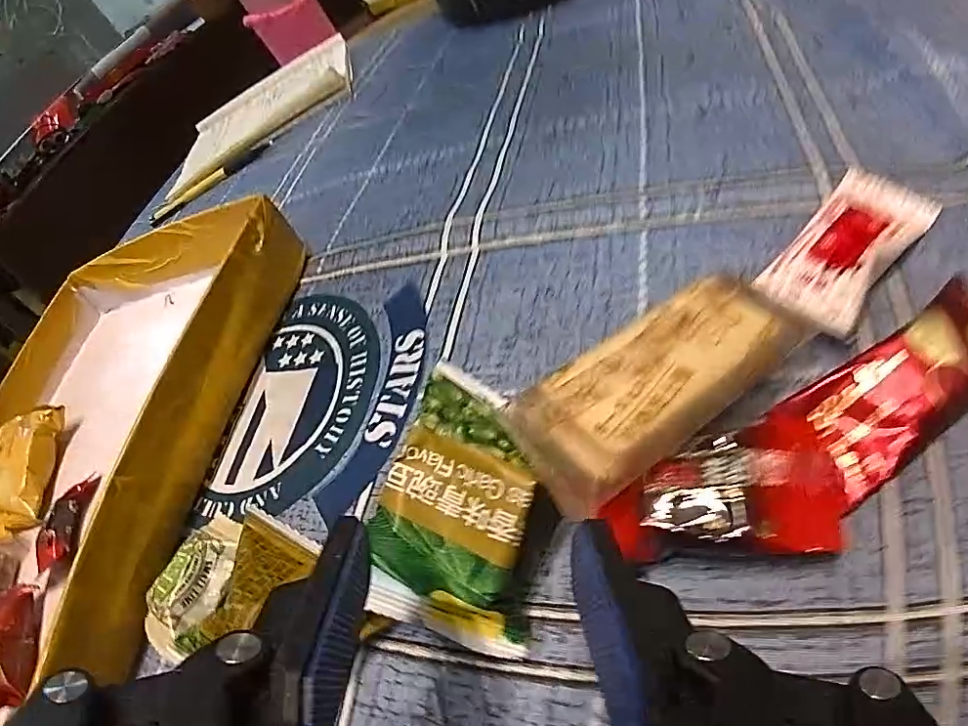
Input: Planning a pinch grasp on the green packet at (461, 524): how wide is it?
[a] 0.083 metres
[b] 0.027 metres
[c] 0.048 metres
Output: [c]
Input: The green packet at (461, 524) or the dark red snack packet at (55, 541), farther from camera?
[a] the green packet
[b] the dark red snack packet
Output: [b]
